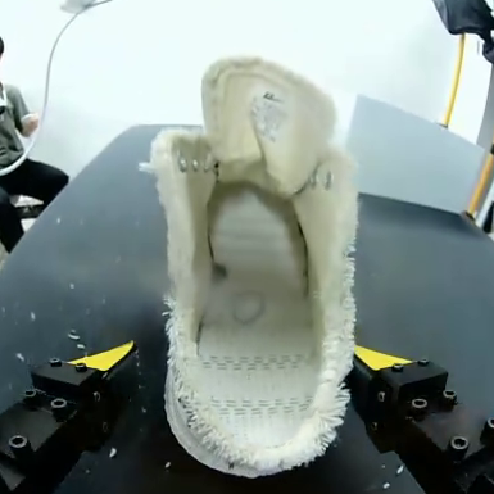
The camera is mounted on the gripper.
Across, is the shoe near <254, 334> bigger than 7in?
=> no
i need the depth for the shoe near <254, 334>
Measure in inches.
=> 5.6in
